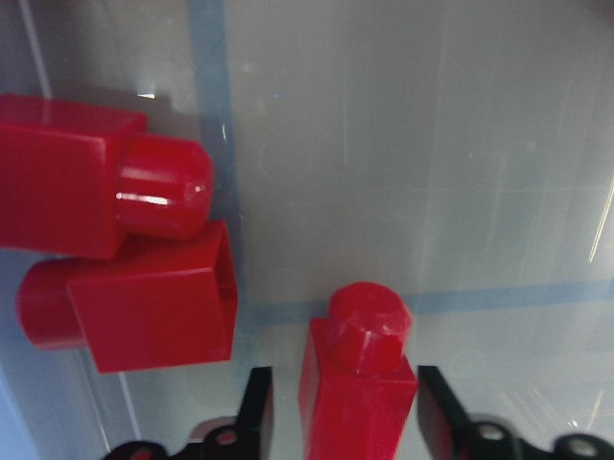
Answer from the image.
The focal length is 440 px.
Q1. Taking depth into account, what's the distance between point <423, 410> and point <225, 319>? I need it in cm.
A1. around 7.2 centimeters

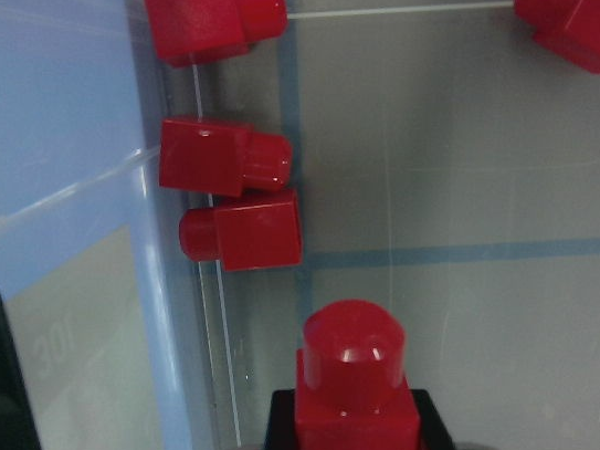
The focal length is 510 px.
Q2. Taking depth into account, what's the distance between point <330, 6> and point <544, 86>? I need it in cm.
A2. around 10.9 centimeters

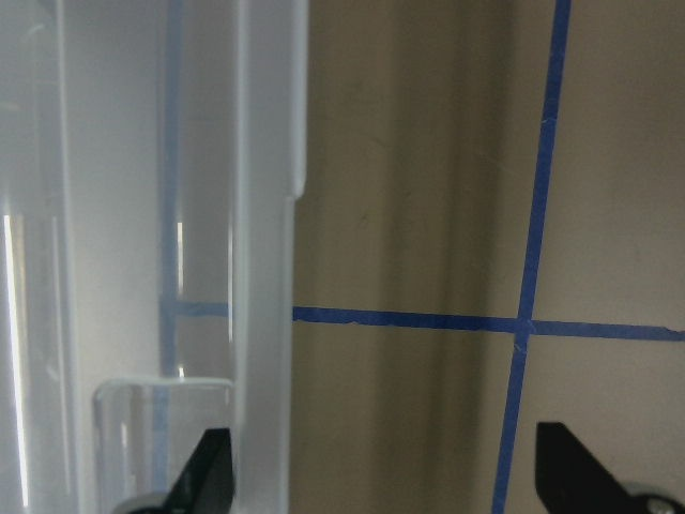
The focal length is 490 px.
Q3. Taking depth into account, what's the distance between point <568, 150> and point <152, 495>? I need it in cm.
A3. around 35.7 centimeters

